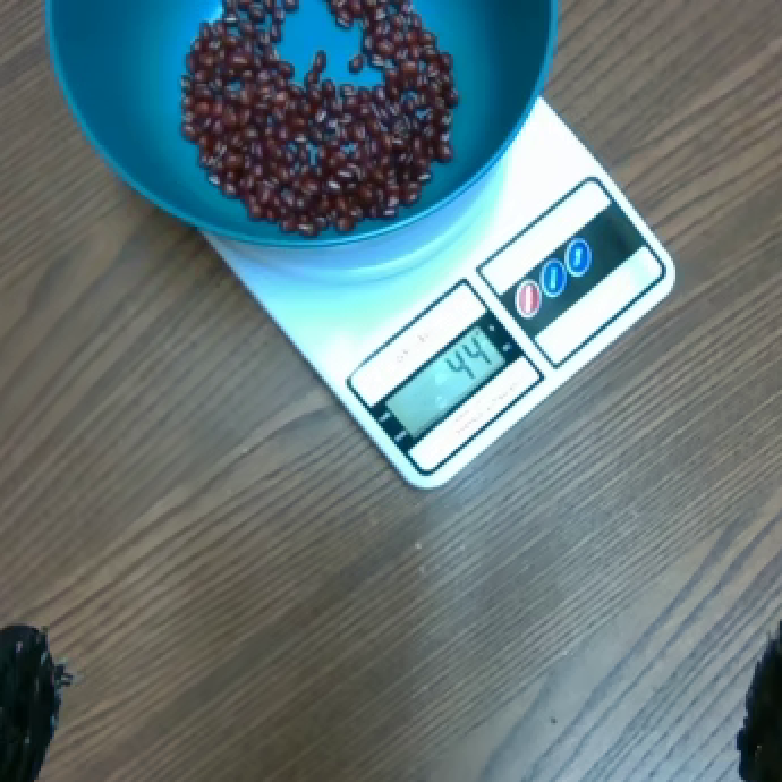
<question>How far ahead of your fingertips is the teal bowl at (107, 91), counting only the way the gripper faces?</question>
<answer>Roughly 208 mm.</answer>
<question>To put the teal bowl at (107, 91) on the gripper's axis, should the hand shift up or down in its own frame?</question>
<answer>Up.</answer>
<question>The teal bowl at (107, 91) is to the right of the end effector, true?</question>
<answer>No</answer>
